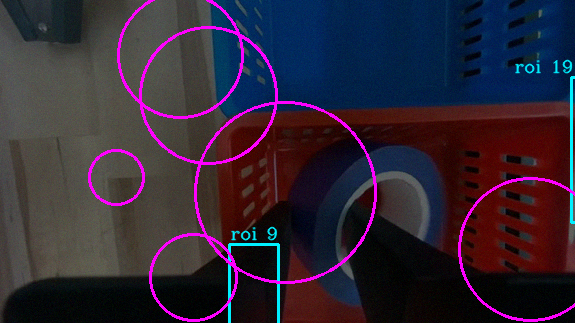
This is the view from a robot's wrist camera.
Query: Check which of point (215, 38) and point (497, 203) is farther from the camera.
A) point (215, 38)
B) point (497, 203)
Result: B) point (497, 203)
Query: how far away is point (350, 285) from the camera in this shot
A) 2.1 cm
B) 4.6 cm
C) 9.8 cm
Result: C) 9.8 cm
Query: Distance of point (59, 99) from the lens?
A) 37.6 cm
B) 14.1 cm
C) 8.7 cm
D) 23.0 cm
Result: B) 14.1 cm
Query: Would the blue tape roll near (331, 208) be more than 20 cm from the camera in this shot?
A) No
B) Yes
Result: A) No
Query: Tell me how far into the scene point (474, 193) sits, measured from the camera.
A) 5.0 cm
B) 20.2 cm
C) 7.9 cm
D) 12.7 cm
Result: D) 12.7 cm
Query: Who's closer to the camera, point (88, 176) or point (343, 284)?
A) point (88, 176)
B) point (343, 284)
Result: B) point (343, 284)
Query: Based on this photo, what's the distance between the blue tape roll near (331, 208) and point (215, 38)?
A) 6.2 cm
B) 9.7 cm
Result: A) 6.2 cm
